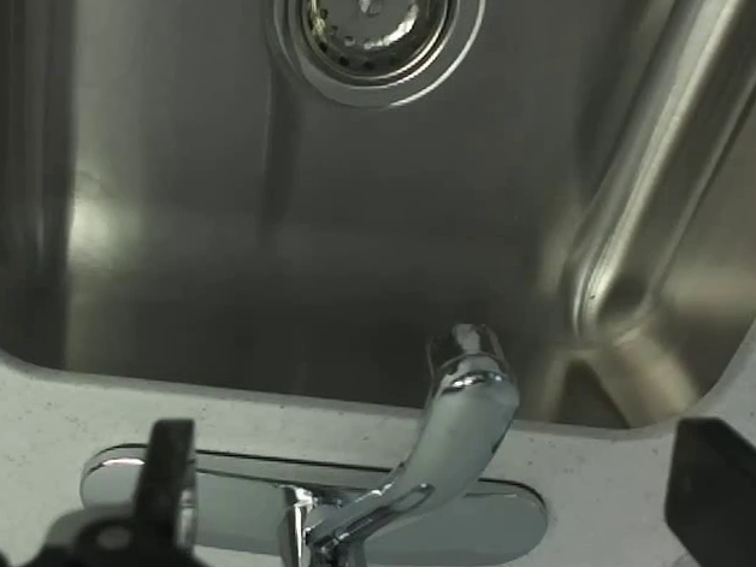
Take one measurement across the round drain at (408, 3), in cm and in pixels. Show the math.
Actual span ≈ 11.6 cm
Edge pixels: (275, 3), (482, 3)
Span in pixels = 482 − 275 = 207 px
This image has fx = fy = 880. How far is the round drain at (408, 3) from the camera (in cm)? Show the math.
Distance = focal length × actual span / span in pixels = 880 × 11.6 / 207 = 49.3 cm
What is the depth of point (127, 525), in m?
0.118
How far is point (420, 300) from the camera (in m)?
0.584
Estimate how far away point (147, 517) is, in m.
0.124
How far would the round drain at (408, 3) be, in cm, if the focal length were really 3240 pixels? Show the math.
Distance = focal length × actual span / span in pixels = 3240 × 11.6 / 207 = 181.6 cm
